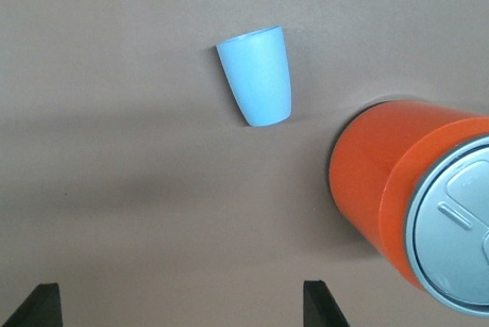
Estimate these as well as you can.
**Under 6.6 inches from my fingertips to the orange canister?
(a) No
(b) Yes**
a

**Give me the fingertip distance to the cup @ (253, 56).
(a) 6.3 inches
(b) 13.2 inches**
b

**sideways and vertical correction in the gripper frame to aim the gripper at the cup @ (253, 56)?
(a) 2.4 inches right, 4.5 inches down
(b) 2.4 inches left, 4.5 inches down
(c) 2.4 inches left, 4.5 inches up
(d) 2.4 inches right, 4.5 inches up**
d

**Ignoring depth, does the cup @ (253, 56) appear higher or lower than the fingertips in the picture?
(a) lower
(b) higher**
b

